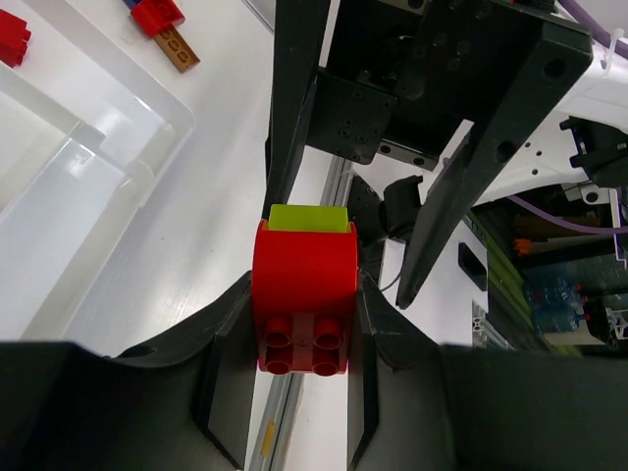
- What's the camera's distance to the red brick seen at (302,285)? Answer in a sentence.
- The distance between the camera and the red brick seen at (302,285) comes out to 11.7 cm.
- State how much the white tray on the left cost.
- I can't tell what the white tray cost from a photo.
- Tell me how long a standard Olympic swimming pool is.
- A standard Olympic swimming pool is 50 metres long.
- Please tell me whether point (4,145) or the orange-brown brick seen at (180,49) is farther from the camera. Answer in a sentence.
- Of point (4,145) and the orange-brown brick seen at (180,49), the camera is farther from the orange-brown brick seen at (180,49).
- Which is further off, point (182,385) or point (153,106)? Answer in a sentence.
- As for point (182,385) and point (153,106), the farther away is point (153,106).
- For this photo, is point (432,277) or point (518,329) closer to the camera? Answer in a sentence.
- Of point (432,277) and point (518,329), nearest the camera position is point (432,277).
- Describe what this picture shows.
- A black gripper holds a red toy brick with a yellow-green piece on it above a white table, with another black gripper nearby, a white tray on the left and more toy bricks at the top left.
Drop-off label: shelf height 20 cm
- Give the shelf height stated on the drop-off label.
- 20 cm
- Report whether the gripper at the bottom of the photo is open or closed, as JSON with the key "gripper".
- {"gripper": "closed"}
